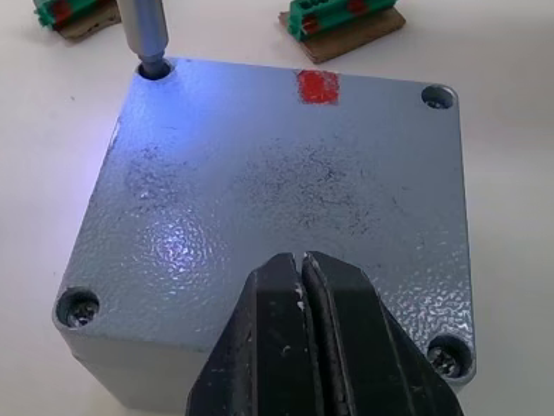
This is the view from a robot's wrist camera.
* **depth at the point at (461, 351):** 9 cm
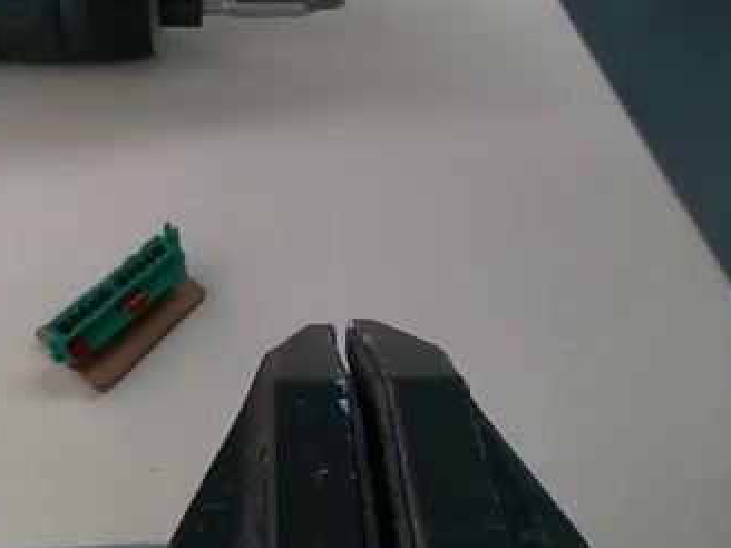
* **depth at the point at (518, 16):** 33 cm
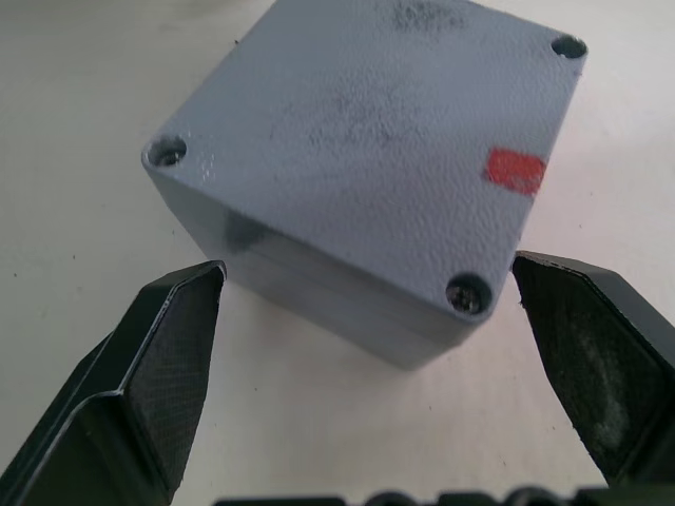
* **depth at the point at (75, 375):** 6 cm
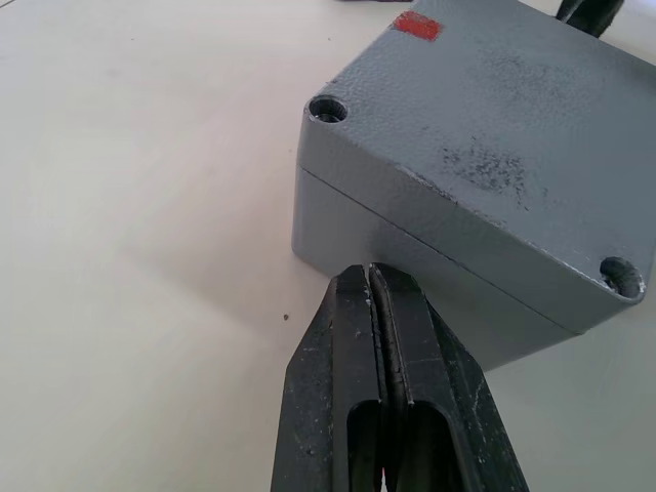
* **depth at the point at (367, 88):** 8 cm
